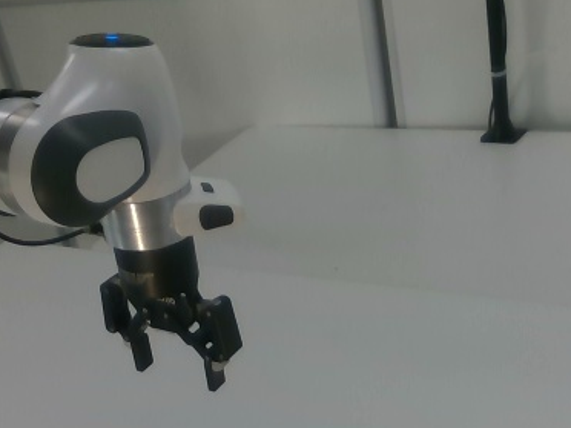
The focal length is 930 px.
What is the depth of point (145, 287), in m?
0.861
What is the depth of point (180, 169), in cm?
82.5
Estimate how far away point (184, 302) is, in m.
0.883
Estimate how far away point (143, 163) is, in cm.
76.4
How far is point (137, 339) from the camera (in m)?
0.958
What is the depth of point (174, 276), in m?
0.861
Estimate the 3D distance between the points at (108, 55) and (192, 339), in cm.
27.9
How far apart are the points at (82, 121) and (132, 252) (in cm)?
16.4
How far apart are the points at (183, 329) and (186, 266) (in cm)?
6.4
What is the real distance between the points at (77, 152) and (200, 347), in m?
0.257
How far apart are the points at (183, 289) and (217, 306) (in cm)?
3.5
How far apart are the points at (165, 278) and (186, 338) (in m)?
0.070
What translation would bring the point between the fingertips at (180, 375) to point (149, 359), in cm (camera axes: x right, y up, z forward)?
-3.5, 1.5, 2.1
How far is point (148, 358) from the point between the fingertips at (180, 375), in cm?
4.4
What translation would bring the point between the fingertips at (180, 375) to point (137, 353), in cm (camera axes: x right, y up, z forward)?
-4.4, 2.2, 0.1
